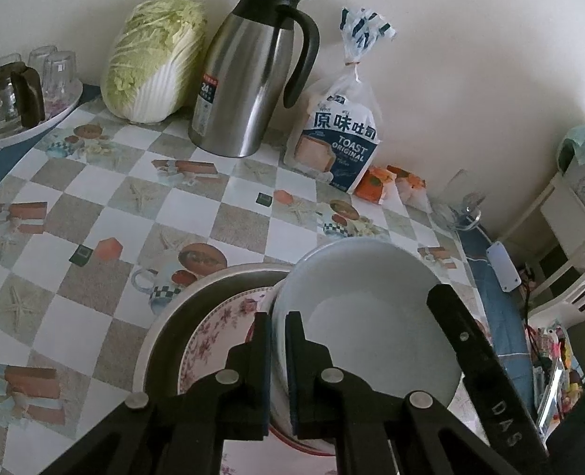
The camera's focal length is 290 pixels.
Query: What's the camera's distance to the white bowl at pixel x=369, y=300?
Result: Roughly 159 millimeters.
Query: Depth comparison between the tall steel thermos jug at pixel x=251, y=74 and the counter at pixel x=96, y=225: which is farther?
Result: The tall steel thermos jug.
Query: I'm wondering how far the floral plate at pixel x=219, y=337 is from the tall steel thermos jug at pixel x=251, y=74.
Result: Roughly 335 millimeters.
Query: depth of the floral plate at pixel x=219, y=337 relative to the wide steel basin at pixel x=167, y=337, how much more
Result: Roughly 33 millimeters.
Query: How much farther from the viewer is point x=446, y=165 than the Chinese cabbage at pixel x=155, y=60?
Result: Roughly 257 millimeters.
Query: What distance is point x=232, y=388 from the camera at?
Result: Roughly 72 millimeters.
